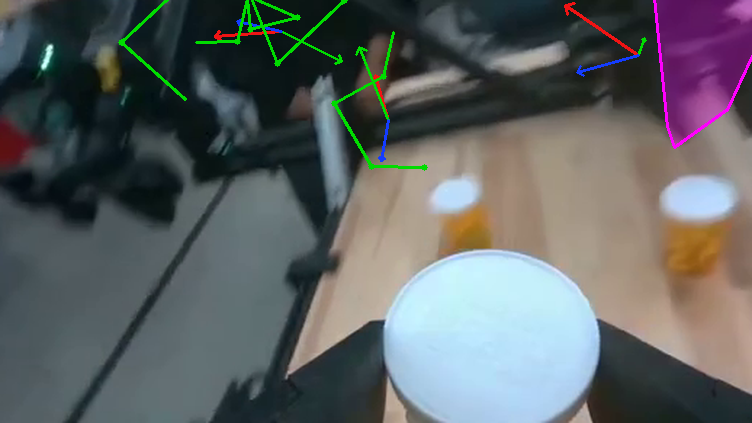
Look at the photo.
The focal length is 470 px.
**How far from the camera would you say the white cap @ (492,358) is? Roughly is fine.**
The white cap @ (492,358) sits about 9 centimeters away.

